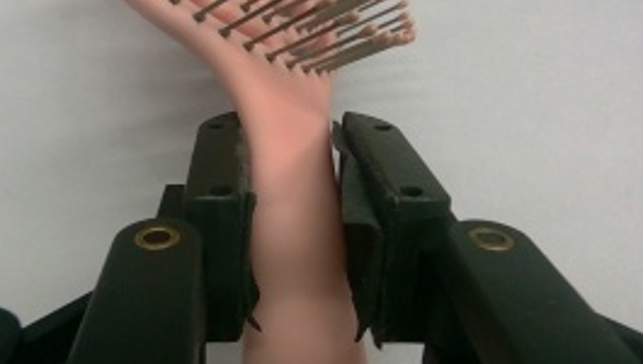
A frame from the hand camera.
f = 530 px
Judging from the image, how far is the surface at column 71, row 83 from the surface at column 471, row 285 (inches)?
roughly 4.3 in
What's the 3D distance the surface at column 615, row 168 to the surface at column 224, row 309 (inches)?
Best guess: 4.9 in.
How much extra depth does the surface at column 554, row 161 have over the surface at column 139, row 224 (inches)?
3.0 in farther.
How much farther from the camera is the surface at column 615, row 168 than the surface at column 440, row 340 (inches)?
Just about 2.9 in.
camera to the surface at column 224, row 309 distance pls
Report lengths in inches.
Approximately 3.2 in.
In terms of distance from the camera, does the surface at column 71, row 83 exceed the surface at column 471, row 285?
yes
